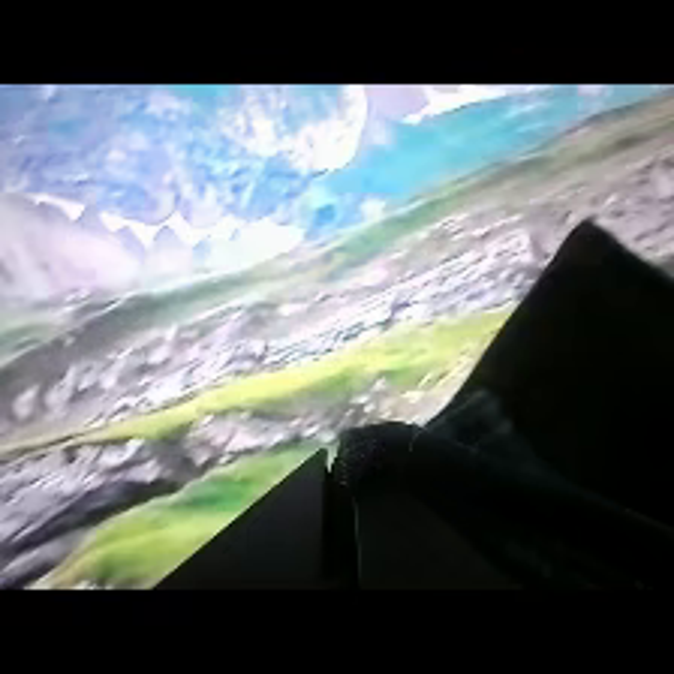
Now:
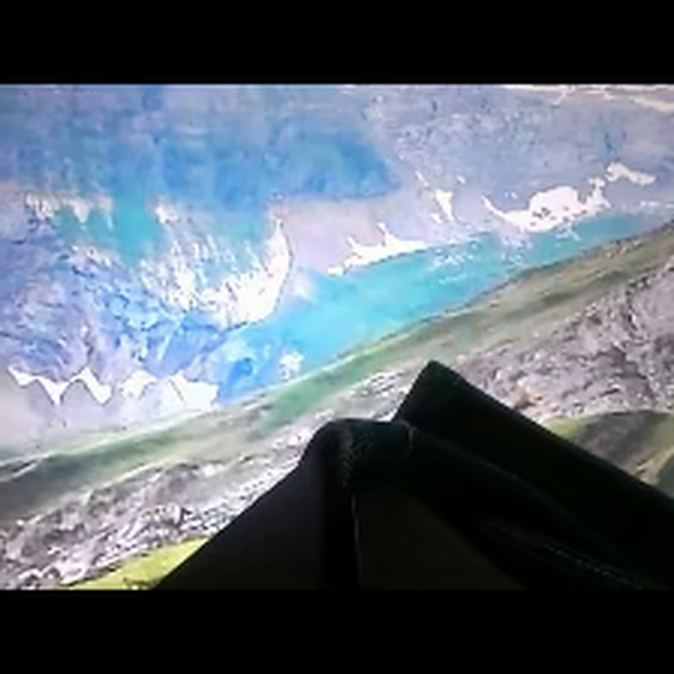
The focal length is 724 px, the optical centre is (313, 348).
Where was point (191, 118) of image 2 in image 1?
out of view
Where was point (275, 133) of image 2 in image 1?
out of view
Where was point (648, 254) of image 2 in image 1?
out of view
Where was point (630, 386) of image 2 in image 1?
out of view
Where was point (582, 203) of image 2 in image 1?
out of view
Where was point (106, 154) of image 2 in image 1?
out of view
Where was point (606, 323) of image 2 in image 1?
out of view
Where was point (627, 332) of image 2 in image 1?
out of view
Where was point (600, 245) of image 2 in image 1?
out of view
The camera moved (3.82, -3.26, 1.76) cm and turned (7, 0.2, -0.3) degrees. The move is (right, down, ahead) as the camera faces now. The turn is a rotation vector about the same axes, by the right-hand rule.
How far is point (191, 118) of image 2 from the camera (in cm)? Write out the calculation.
Match in image 1: out of view, so can't triangulate
Depth ≈ 38.2 cm
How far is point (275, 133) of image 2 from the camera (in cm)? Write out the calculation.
Match in image 1: out of view, so can't triangulate
Depth ≈ 38.2 cm
